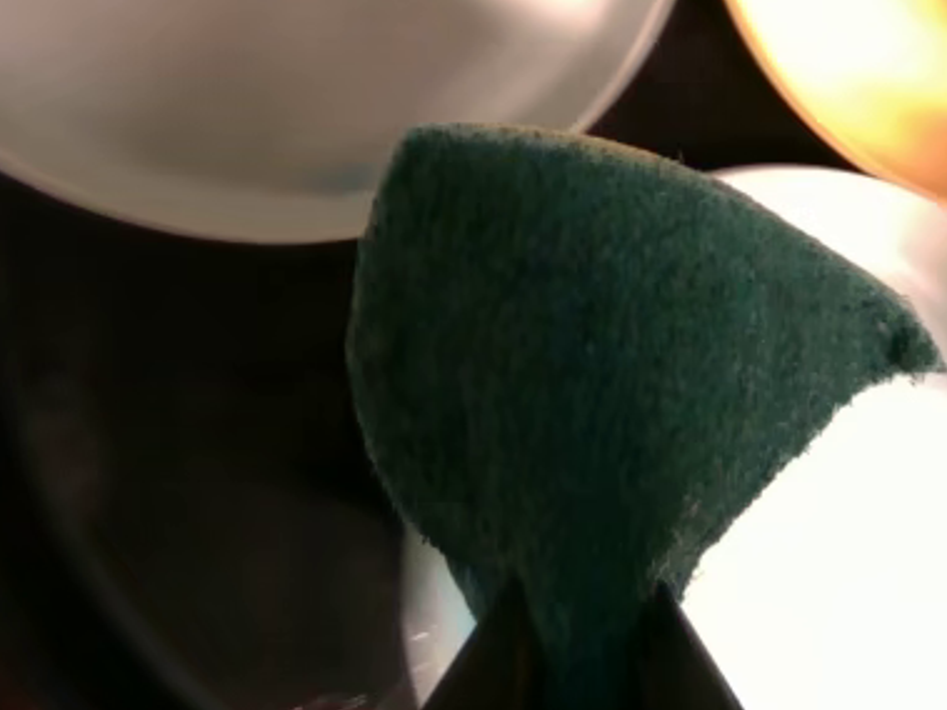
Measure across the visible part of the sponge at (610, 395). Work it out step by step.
Physical size ≈ 5.6 cm
Endpoints: (384, 184), (736, 513)
Size in the image = √((736 − 384)² + (513 − 184)²) = 482 px
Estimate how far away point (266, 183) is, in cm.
18.4
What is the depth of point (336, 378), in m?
0.188
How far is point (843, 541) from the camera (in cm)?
21.3
